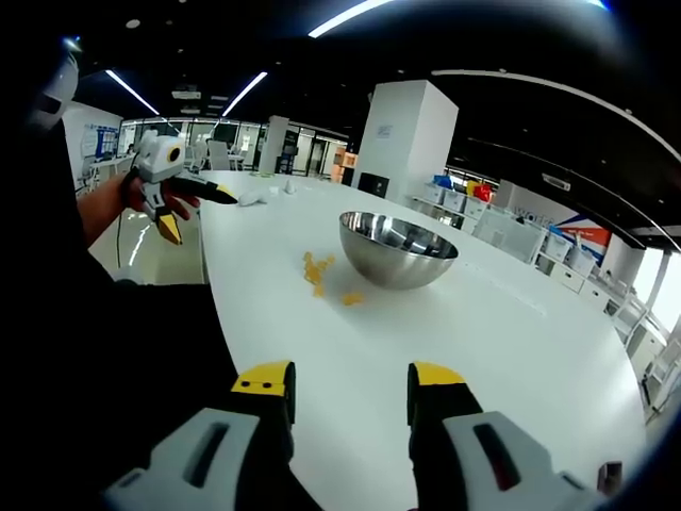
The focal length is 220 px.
1. What's the straight distance from the spot at (305, 419) over to the spot at (391, 188) in millimeters? Answer in a sentence.
The spot at (391, 188) lies at a distance from the spot at (305, 419) of about 3245 mm.
2. Which is nearer to us in this shot, the spot at (383, 301) or the spot at (234, 238)? Answer in a sentence.
Checking the spot at (383, 301) against the spot at (234, 238), the one with less depth is the spot at (383, 301).
3. Distance of the spot at (234, 238) relative to the spot at (426, 294) in millimeters? Answer in a sentence.
The spot at (426, 294) and the spot at (234, 238) are 378 mm apart.
4. Is the distance from the camera to the spot at (472, 318) greater than the distance to the spot at (305, 419)? Return a boolean.
True
5. Need depth of the spot at (426, 294) from the camera. [millimeters] Answer in a sentence.
The distance from the camera to the spot at (426, 294) is 374 mm.
6. Using depth, how far is the spot at (383, 301) from the spot at (361, 317) in millimeters? Answer in a sentence.
Taking depth into account, the spot at (383, 301) and the spot at (361, 317) are 58 mm apart.
7. As seen in the photo, which lies farther from the camera: the spot at (391, 188) or the spot at (361, 317)? Answer in a sentence.
Of the spot at (391, 188) and the spot at (361, 317), the more remote from the camera is the spot at (391, 188).
